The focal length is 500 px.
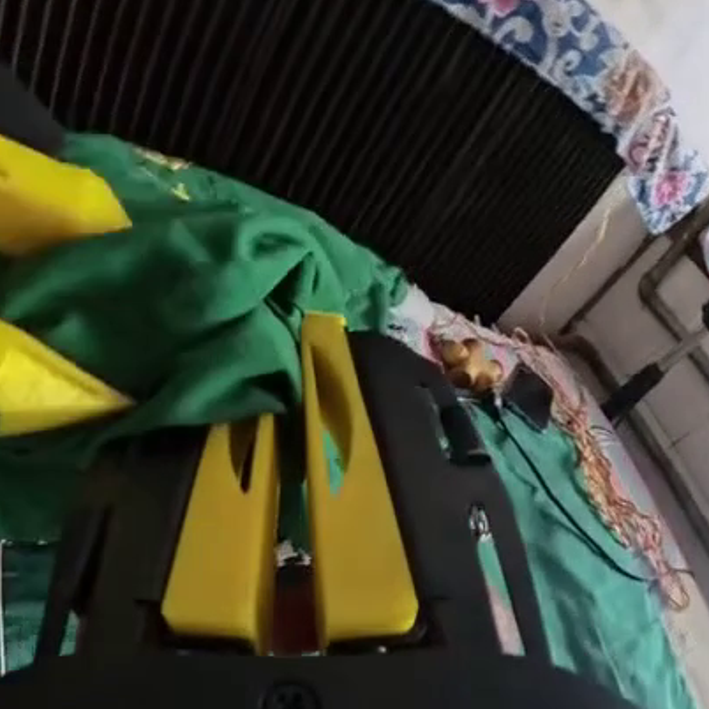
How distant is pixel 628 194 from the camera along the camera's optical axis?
1.223 m

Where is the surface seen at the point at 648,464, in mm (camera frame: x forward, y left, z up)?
(1432, -944, -353)

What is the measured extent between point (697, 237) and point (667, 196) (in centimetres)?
29.6

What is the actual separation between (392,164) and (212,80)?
0.358 m

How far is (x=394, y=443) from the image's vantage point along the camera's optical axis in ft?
0.285

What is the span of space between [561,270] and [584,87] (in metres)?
0.606

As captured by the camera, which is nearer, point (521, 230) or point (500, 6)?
point (500, 6)

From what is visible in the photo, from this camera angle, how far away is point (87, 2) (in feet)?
1.635

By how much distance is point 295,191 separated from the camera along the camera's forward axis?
845 millimetres

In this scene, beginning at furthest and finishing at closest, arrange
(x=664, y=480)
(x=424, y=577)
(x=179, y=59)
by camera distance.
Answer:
(x=664, y=480), (x=179, y=59), (x=424, y=577)

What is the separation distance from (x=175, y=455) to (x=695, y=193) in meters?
1.688

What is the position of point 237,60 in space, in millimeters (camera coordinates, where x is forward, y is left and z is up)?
(635, 164, 428)

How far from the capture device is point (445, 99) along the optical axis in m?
0.789

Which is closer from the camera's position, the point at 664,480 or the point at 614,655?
the point at 614,655

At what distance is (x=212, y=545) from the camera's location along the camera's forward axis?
6.9 centimetres

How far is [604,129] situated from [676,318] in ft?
2.958

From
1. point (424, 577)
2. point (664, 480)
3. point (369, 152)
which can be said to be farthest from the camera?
point (664, 480)

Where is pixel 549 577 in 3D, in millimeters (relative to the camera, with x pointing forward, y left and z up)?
(750, -327, -367)

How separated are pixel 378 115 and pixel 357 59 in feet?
0.364

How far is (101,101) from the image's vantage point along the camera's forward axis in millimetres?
610

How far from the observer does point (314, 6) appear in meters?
0.606

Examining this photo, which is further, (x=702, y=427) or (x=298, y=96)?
(x=702, y=427)

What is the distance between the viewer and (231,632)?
60 millimetres
